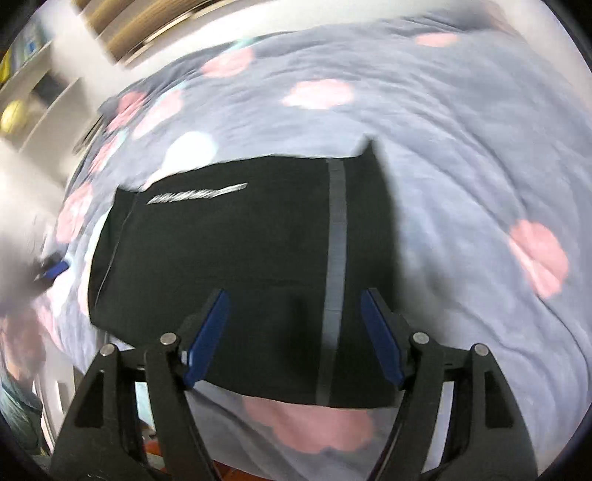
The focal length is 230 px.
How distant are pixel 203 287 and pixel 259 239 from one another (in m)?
0.079

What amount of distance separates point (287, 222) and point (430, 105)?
0.302 meters

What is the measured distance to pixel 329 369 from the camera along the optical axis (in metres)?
0.167

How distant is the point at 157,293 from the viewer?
0.233 metres

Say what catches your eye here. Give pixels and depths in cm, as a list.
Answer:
- blanket (462,147): 22.5 cm

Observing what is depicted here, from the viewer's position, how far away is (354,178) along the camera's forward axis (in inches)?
9.52

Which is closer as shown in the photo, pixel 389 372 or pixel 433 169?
pixel 389 372

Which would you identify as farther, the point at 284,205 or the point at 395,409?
the point at 284,205

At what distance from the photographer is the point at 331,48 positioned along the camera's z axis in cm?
40.1

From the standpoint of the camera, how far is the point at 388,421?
0.142 meters

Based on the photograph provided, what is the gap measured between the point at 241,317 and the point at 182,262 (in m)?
0.098

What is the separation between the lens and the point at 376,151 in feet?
0.852

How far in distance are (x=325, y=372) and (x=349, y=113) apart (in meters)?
0.337

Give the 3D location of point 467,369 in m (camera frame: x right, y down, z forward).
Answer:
(0.065, 0.050, 0.055)

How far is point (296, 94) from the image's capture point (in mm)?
353

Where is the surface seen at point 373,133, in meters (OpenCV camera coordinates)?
(0.108, -0.143, 0.272)

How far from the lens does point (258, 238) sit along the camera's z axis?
227 millimetres

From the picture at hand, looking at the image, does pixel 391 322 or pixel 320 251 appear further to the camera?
pixel 320 251
